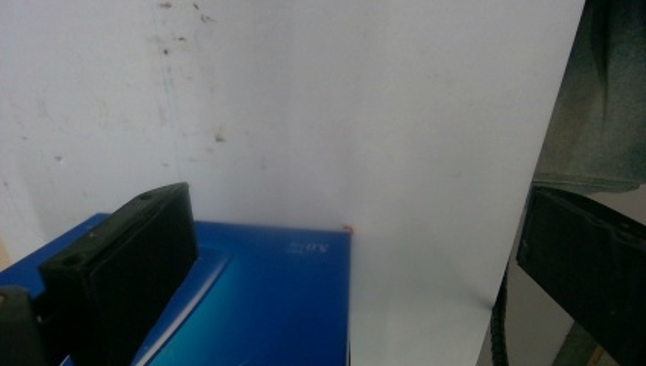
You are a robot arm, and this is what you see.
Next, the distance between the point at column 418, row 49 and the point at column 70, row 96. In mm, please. About 279 millimetres apart.
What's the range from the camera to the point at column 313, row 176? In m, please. Roughly 0.280 metres.
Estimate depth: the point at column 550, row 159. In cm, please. The depth is 36.9 centimetres.
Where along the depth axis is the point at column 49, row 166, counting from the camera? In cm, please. It's 29.8 centimetres away.
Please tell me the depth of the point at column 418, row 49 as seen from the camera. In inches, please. Roughly 9.3 inches from the viewpoint.
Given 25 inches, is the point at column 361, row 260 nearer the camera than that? Yes.
